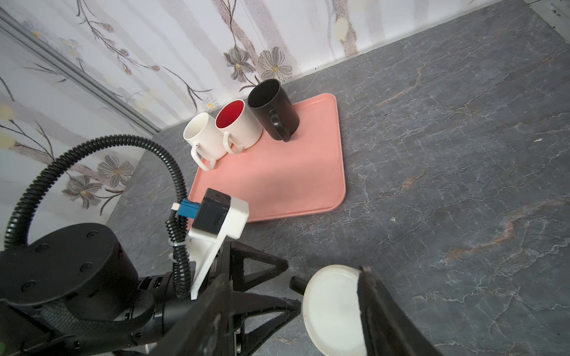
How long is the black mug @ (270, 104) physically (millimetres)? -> 140 millimetres
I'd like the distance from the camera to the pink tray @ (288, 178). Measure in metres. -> 0.400 metres
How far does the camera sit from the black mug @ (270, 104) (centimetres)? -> 38.7 centimetres
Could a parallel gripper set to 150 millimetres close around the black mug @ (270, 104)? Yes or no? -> yes
